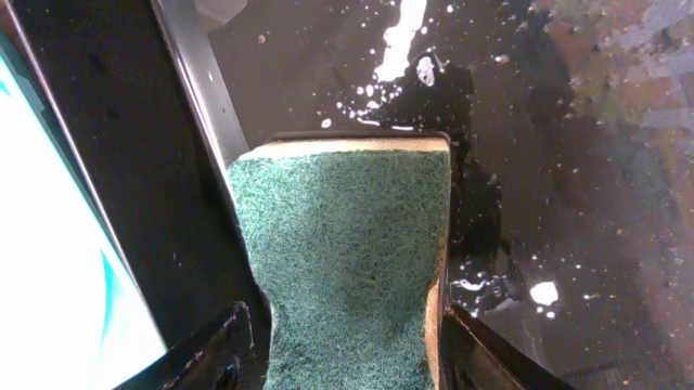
Operator: Please report the distance between the lens and the green sponge at pixel (347, 238). (Unit: mm) Leave out the unit.
Robot: 84
Operator: By how much does the camera's distance to the point at (46, 282) exceed its distance to the point at (512, 229) (mm)? Leave out the unit.
Robot: 41
Operator: Is the distance from the camera to the point at (61, 29) greater than the distance to the point at (61, 169)? True or false?
Robot: False.
Operator: What is the depth value of the point at (565, 309) (mm)? Leave out the unit.
Robot: 110
Operator: what depth is the point at (178, 160) at
(Unit: mm) Leave out the unit.
Robot: 107
Operator: From where this photo was taken, how far away is the point at (538, 67) (mm)? Leave out the unit.
Robot: 96
Operator: Roughly how far is the point at (565, 309) from the green sponge at pixel (347, 238) in the actual scene (mm)? Leave out the unit.
Robot: 78
